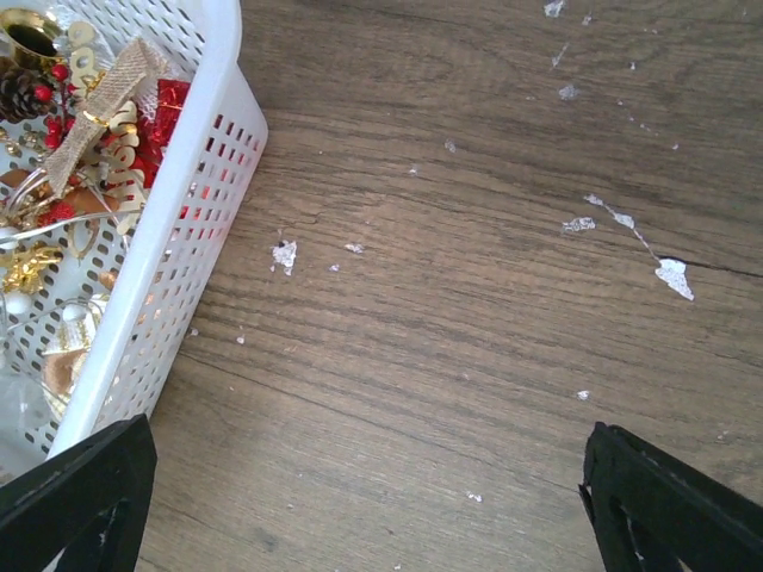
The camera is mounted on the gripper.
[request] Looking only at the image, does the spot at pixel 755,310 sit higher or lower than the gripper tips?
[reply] Higher
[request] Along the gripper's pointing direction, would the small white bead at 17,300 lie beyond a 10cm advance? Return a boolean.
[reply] True
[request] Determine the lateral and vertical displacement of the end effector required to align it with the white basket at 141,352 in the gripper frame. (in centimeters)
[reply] 11.9 to the left, then 5.3 down
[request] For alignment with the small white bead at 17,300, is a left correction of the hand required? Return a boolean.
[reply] True
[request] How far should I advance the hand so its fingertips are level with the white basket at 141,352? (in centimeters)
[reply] 11.7
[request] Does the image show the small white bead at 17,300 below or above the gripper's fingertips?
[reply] Above
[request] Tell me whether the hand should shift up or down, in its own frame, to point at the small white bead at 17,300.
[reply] down
